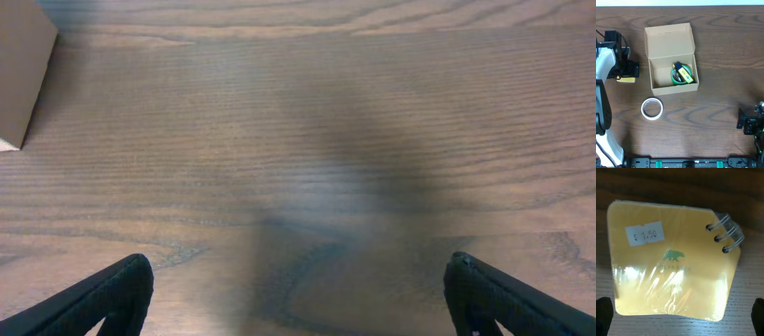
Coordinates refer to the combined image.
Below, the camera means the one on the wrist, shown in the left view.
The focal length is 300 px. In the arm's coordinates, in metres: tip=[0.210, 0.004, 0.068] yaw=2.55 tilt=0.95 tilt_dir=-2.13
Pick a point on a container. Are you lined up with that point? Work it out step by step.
Container: pixel (22, 69)
Spot straight below the gripper: (301, 304)
Error right in the picture ~ -0.211 m
Error up in the picture ~ 0.160 m
Picture right, in the arm's axes = (cos(yaw), sin(yaw)) = (cos(2.55), sin(2.55)) = (-0.830, 0.558)
Picture up, in the arm's axes = (-sin(yaw), cos(yaw)) = (-0.558, -0.830)
Move = error right * picture right + error up * picture up = -0.211 * (-0.830, 0.558) + 0.160 * (-0.558, -0.830) = (0.086, -0.251) m
Goal = tip + move = (0.210, 0.004) + (0.086, -0.251) = (0.296, -0.247) m
Distance to move = sqrt(0.086**2 + (-0.251)**2) = 0.265 m
Lined up (within 0.02 m)? 0.265 >= 0.02, so no
